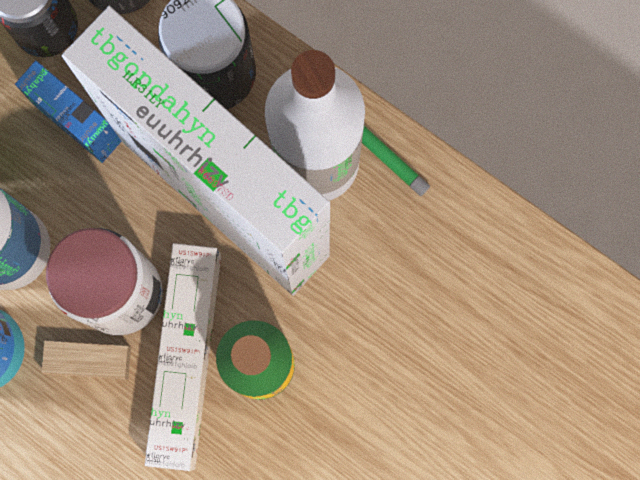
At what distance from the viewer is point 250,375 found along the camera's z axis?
1056 millimetres

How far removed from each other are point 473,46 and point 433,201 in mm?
776

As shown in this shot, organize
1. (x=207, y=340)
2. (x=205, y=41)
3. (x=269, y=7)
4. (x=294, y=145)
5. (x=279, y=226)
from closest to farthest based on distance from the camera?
(x=279, y=226)
(x=294, y=145)
(x=205, y=41)
(x=207, y=340)
(x=269, y=7)

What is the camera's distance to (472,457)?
1172 mm

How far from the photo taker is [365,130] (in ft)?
3.940

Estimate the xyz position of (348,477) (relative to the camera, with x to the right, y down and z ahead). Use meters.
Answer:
(0.025, 0.206, 1.170)

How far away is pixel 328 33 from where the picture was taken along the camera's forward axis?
6.352ft

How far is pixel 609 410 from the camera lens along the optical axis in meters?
1.177

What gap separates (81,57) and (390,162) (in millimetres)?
354

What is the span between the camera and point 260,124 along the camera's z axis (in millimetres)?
1215

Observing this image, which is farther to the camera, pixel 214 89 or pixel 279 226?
pixel 214 89

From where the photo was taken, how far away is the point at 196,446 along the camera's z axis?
3.807ft

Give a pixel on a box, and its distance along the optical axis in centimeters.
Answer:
[183,357], 113.9 centimeters

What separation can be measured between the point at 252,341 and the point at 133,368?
0.608 ft

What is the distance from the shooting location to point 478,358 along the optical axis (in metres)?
1.184

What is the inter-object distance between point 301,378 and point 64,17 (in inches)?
14.75

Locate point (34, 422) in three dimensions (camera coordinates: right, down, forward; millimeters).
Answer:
(-249, 159, 1179)

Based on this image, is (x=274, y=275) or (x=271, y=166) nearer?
(x=271, y=166)
